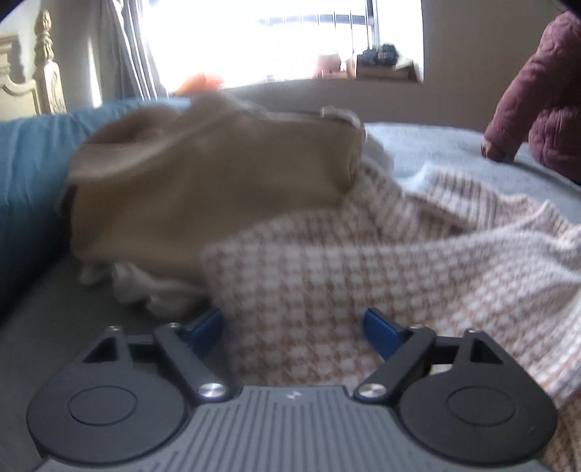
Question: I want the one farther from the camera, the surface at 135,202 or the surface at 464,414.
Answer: surface at 135,202

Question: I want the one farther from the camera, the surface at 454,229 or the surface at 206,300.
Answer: surface at 454,229

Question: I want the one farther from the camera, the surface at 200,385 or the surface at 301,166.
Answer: surface at 301,166

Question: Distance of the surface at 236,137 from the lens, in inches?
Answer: 8.8

